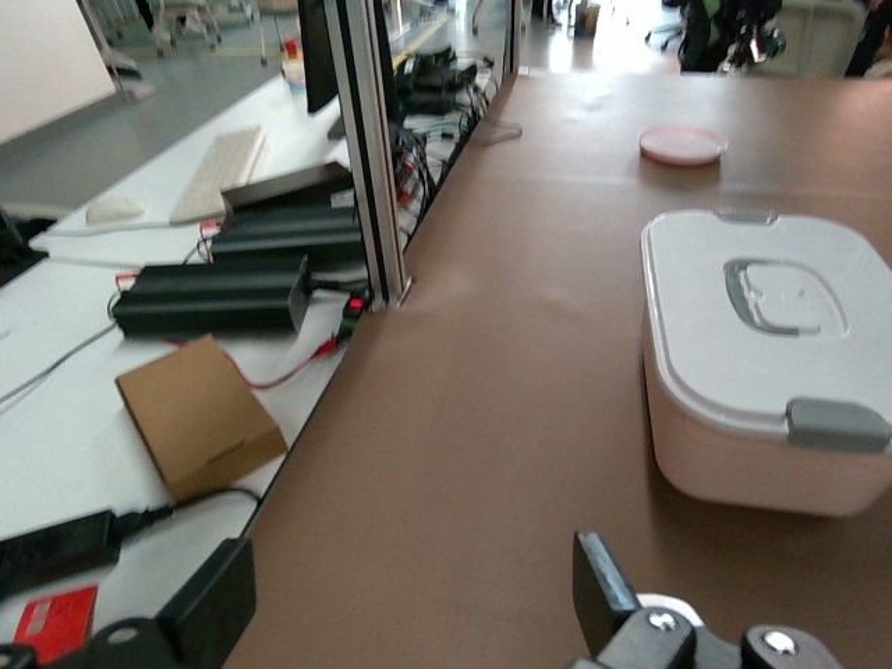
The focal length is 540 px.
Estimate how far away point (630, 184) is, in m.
1.048
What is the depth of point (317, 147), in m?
1.265
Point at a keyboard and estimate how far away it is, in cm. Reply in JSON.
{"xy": [230, 159], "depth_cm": 120.7}
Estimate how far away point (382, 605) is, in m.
0.456
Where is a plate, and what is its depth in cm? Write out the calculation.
Location: (673, 145)
Endpoints: (640, 145), (726, 145)
Span in pixels = 726 - 640 = 86 px
Physical span ~ 18.1 cm
Distance = focal length * physical span / span in pixels = 540 * 18.1 / 86 = 113.7 cm
